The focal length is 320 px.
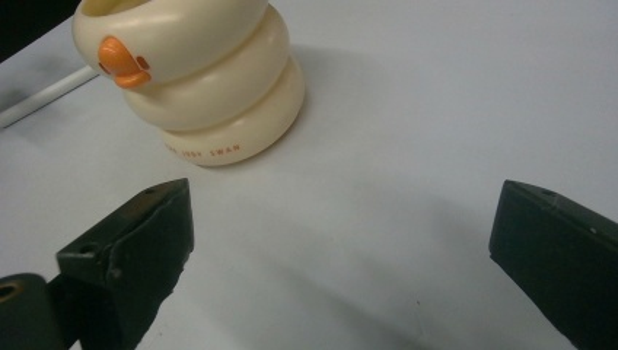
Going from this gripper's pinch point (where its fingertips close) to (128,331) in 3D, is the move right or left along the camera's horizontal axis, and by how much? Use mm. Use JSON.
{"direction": "left", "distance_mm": 44}

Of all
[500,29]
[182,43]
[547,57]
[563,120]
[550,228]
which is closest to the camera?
[550,228]

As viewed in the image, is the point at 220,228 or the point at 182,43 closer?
the point at 182,43

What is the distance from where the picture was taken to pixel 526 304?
4.64 inches

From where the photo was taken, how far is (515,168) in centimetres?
15.0

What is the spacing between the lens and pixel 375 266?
0.14 m

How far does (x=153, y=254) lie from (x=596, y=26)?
0.26m

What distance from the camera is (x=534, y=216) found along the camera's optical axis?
0.237ft

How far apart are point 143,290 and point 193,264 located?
10.7cm

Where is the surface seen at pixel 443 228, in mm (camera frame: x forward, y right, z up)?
(143, 61, -24)

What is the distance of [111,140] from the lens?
0.842 feet

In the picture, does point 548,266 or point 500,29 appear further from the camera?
point 500,29

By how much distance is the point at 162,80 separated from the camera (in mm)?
144

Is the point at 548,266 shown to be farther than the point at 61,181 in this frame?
No

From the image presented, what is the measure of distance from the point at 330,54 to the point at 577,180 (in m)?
0.17

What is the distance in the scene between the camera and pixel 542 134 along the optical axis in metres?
0.16

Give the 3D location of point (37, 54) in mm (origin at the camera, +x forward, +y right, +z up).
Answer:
(427, -368, 163)

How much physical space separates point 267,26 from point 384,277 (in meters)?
0.14

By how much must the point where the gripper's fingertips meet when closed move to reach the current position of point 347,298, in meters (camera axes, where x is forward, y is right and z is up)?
(0.024, 0.008, -0.047)

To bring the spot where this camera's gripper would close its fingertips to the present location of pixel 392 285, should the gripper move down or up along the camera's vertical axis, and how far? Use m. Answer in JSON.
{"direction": "down", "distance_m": 0.041}

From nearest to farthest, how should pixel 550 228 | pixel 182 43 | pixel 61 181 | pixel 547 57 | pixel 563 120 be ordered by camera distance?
pixel 550 228 < pixel 182 43 < pixel 563 120 < pixel 547 57 < pixel 61 181

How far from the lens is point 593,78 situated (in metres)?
0.17

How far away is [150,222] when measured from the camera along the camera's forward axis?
6.9 cm

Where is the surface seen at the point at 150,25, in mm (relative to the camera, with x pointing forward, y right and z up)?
(127, -64, 60)

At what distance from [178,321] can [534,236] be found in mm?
150

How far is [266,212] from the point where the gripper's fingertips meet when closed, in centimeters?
7.2

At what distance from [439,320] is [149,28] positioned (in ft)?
0.54
